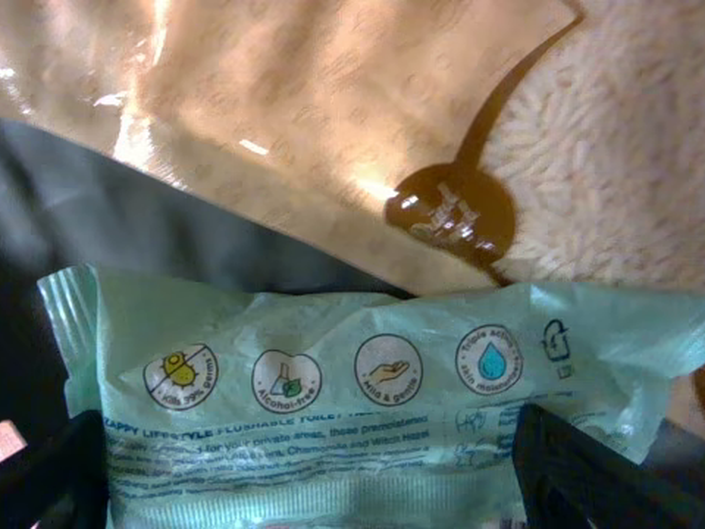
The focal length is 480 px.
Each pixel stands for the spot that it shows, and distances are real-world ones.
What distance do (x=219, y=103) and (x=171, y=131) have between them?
0.01m

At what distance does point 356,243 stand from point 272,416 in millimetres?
37

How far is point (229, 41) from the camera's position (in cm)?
8.3

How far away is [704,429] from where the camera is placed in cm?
11.5

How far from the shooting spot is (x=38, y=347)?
0.11m

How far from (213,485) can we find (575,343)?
0.07 m

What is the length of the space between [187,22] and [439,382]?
0.261 feet

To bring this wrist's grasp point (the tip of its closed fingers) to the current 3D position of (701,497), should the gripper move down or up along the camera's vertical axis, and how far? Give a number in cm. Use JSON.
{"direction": "down", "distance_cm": 2.3}

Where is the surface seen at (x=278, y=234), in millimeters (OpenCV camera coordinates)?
(-17, -7, 107)

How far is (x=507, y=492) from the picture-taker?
9.6cm

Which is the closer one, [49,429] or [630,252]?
[630,252]

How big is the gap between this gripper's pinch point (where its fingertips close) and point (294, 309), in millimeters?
25

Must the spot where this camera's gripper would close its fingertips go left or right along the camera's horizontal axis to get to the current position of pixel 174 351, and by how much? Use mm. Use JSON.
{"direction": "left", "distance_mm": 25}

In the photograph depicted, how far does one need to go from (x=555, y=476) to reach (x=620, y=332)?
0.03 metres

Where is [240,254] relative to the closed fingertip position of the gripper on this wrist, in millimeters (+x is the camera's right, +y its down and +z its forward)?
(-18, -36, 15)

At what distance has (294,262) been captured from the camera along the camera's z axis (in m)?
0.11

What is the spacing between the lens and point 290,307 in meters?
0.10

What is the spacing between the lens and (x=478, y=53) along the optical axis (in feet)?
0.27

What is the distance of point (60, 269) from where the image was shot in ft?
0.37

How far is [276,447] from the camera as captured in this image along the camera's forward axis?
8.6 cm

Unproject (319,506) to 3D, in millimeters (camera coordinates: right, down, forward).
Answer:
(-6, 46, 90)

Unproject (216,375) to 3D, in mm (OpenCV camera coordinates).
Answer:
(-25, 20, 85)

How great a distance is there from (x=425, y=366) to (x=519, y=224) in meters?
0.03
